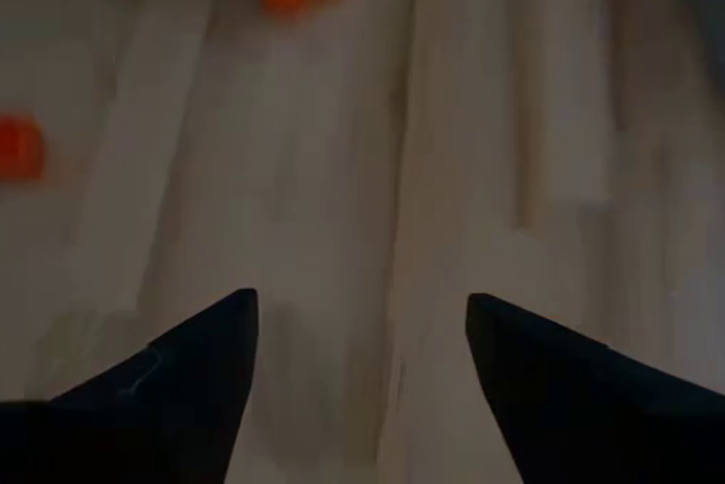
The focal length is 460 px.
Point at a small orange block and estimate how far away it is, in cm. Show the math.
Location: (2, 143)
Edge pixels: (0, 180), (8, 112)
Size in pixels = √((8 - 0)² + (180 - 112)²) = 68 px
Physical size ≈ 4.1 cm
Depth = focal length × physical size / size in pixels = 460 × 4.1 / 68 = 27.7 cm
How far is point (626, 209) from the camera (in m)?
0.288
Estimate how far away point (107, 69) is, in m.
0.303
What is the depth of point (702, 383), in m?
0.257
